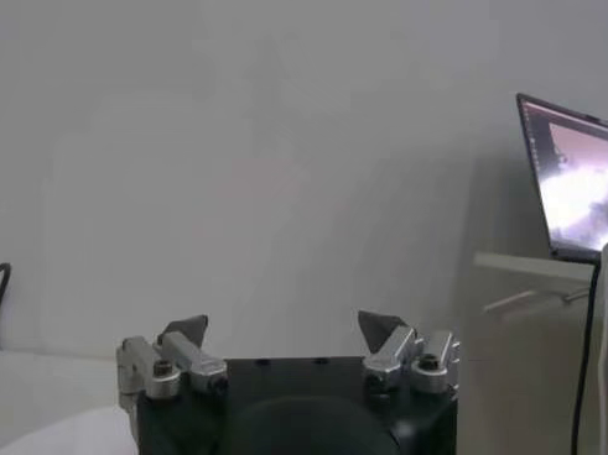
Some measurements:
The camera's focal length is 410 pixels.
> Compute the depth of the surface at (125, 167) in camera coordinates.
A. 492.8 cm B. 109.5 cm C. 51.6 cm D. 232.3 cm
C
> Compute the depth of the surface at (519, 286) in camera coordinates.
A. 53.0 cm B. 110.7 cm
A
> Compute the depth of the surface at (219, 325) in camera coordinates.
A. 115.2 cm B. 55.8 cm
B
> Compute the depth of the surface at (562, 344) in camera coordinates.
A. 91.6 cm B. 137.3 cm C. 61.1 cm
C
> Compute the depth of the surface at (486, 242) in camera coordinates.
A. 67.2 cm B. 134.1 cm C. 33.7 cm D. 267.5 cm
A
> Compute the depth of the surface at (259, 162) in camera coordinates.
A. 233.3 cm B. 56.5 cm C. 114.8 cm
B
